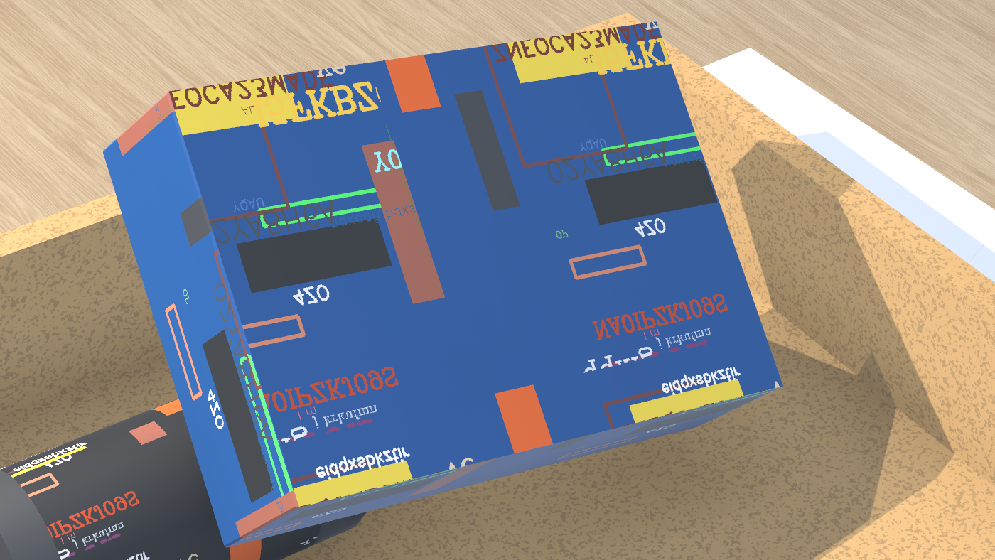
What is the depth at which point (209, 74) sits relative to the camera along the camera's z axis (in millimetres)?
2945

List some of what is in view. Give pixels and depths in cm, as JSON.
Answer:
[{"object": "box", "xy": [434, 271], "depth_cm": 91.2}]

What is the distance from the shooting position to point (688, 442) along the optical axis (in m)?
1.02

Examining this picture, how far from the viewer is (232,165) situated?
0.89 metres

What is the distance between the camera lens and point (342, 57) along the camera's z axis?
2.98 meters

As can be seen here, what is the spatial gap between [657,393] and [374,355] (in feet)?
0.37

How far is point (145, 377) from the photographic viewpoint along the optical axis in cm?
105.2

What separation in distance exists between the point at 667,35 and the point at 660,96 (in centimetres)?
204.9

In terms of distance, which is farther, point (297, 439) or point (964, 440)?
point (964, 440)

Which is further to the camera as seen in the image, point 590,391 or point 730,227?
point 730,227

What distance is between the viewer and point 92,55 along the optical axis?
9.760ft

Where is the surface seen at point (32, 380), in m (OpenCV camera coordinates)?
(-0.178, 0.038, 1.032)

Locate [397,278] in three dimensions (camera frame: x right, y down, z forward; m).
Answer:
(-0.033, -0.001, 0.904)

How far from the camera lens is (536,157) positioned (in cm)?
95.0

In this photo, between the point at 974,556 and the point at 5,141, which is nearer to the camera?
the point at 974,556

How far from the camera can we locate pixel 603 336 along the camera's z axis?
3.084 feet

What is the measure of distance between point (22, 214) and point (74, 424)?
1.74 m

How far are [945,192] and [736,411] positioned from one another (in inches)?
7.21
